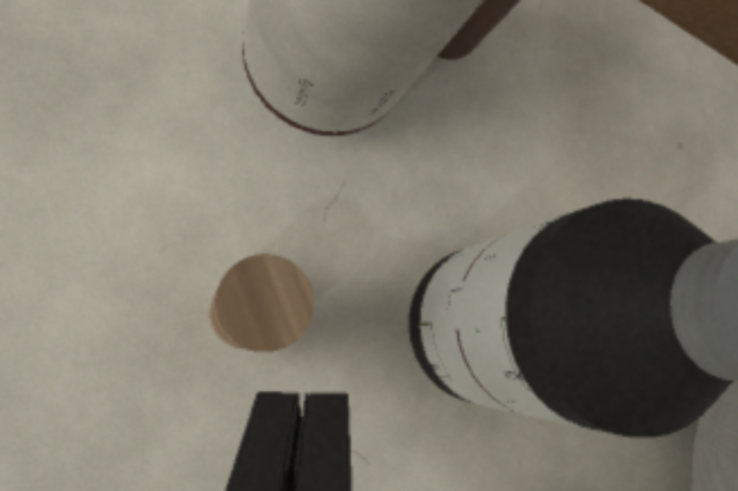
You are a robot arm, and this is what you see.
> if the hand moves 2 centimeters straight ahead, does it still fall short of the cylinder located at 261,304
yes
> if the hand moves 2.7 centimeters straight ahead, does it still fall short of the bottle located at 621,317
no
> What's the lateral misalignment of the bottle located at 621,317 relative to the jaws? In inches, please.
right: 2.8
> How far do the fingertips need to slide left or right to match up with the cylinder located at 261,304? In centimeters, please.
left: 1.5
